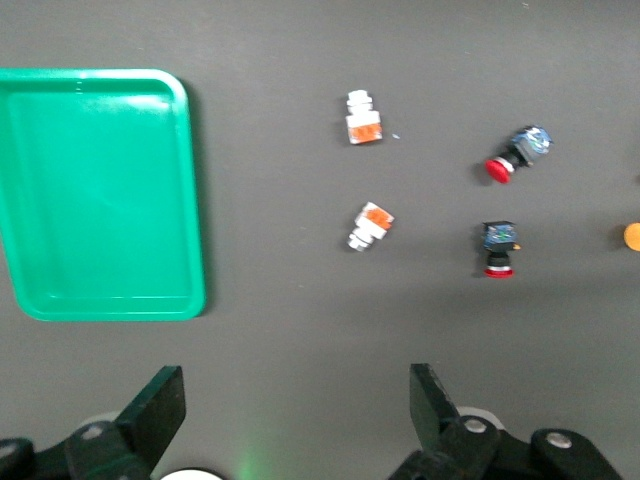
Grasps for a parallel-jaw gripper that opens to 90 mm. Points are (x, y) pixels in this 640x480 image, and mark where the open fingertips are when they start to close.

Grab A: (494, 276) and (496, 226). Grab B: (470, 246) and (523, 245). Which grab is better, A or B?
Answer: B

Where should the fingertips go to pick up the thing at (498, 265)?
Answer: [[474, 249], [520, 243]]

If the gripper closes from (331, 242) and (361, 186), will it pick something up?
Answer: No

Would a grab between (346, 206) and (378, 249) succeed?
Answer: Yes

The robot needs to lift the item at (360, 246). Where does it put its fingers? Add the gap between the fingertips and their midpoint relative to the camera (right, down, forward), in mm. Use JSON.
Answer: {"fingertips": [[349, 215], [384, 238]], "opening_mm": 59, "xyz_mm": [61, -24, 535]}

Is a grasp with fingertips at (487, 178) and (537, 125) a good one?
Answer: Yes

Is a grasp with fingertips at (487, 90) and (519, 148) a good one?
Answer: No

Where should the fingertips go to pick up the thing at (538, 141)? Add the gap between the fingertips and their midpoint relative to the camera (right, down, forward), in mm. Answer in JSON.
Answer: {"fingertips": [[500, 137], [528, 171]], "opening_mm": 61, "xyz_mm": [253, -119, 510]}

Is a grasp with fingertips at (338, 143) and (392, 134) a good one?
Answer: Yes

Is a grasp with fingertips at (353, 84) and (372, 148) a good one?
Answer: Yes

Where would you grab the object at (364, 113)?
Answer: [[339, 121], [383, 112]]

